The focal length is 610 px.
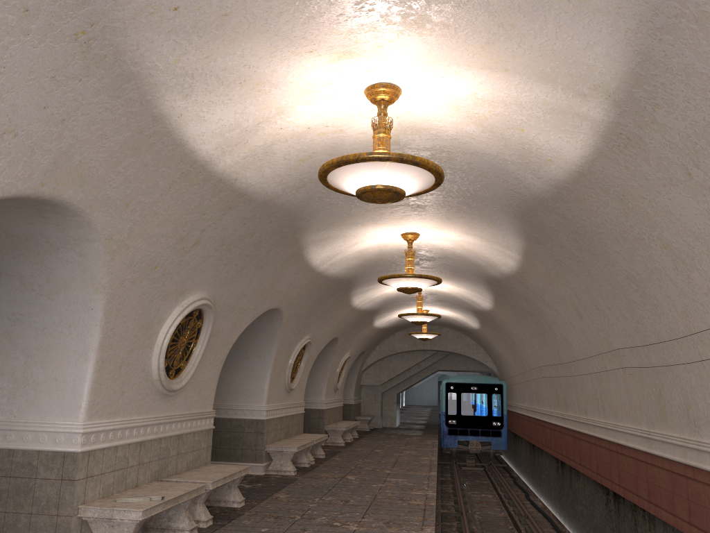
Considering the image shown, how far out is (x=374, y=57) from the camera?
454cm

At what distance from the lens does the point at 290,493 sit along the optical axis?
9.29 meters

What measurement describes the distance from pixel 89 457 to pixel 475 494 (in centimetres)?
1310

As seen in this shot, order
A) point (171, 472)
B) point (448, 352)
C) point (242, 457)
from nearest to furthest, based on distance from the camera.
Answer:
point (171, 472) → point (242, 457) → point (448, 352)

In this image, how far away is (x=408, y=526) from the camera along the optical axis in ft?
24.1

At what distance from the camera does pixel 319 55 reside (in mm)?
4464

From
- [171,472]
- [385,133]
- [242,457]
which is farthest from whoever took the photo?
[242,457]

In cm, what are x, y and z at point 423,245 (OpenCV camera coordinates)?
(117, -36, 1045)

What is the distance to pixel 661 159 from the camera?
4.29 metres

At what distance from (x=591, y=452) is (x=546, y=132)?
663 cm

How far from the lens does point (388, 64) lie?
4.65 meters

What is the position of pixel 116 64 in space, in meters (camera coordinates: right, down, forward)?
(-1.47, -1.24, 3.79)

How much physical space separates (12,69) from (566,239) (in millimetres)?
5686

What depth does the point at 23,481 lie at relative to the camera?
18.1ft

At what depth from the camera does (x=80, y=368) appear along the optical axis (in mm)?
5619

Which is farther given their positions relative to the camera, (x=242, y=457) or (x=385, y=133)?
(x=242, y=457)

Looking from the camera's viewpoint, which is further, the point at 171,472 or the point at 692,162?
the point at 171,472

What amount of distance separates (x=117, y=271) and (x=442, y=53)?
10.9ft

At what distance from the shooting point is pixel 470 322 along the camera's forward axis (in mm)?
19029

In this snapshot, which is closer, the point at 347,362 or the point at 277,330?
the point at 277,330

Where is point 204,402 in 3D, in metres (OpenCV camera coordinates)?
(-2.05, 1.86, 8.41)

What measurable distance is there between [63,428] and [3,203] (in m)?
2.20

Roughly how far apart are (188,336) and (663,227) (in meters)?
5.25
